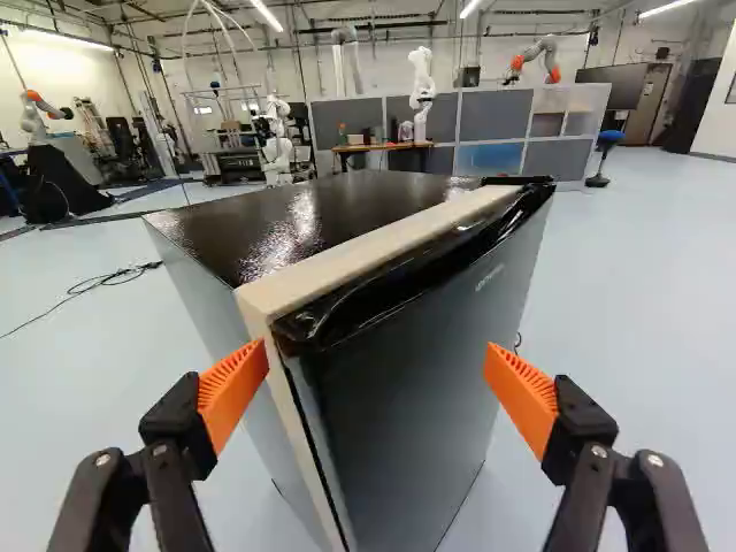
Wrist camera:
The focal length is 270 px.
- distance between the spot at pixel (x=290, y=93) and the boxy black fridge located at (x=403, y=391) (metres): 8.5
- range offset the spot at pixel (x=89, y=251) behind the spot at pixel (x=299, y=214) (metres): 2.4
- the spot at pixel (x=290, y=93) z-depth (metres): 6.8
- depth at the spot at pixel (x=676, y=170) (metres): 4.6
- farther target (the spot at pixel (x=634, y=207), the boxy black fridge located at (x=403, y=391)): spot at pixel (x=634, y=207)
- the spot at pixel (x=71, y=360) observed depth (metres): 1.3
